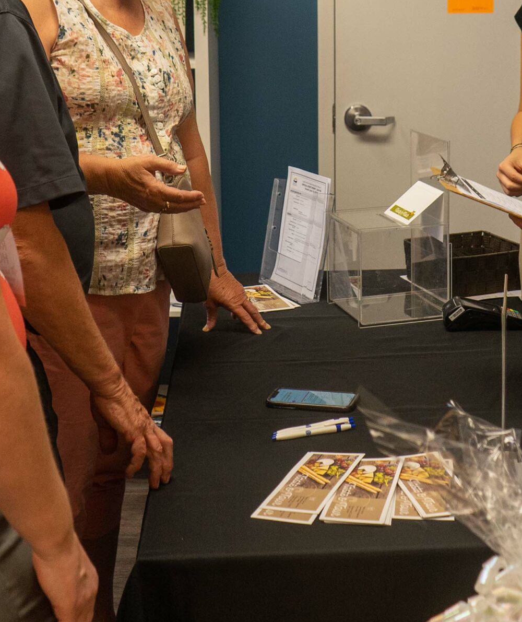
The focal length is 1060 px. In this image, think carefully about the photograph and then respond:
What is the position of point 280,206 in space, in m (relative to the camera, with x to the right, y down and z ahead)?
(0.05, -0.26, 2.59)

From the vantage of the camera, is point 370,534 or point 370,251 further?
point 370,251

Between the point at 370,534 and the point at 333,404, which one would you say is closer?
the point at 370,534

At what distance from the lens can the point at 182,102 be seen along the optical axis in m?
2.28

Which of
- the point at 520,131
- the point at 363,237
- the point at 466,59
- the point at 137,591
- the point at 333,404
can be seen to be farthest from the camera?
the point at 466,59

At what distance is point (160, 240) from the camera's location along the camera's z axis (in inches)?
81.3

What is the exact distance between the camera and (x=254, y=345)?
2183 mm

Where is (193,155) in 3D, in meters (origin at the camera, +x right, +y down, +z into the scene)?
(-0.16, -0.36, 2.49)

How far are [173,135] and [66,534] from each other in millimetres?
1476

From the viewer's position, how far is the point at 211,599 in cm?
133

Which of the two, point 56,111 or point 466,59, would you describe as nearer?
point 56,111

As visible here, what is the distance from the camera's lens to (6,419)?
92 centimetres

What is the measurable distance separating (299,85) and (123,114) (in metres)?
1.98

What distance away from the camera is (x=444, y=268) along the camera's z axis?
2.31m

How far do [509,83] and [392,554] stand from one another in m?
2.92

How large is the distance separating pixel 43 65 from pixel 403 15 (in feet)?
8.64

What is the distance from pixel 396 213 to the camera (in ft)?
6.90

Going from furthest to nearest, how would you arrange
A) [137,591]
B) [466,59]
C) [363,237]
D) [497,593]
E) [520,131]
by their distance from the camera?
[466,59] → [520,131] → [363,237] → [137,591] → [497,593]

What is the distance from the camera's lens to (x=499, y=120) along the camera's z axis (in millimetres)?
3915

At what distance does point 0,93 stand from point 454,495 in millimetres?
788

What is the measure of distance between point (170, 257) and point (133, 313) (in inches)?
7.8

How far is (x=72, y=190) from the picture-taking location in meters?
1.43

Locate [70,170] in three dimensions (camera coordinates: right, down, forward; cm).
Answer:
(-25, -19, 143)
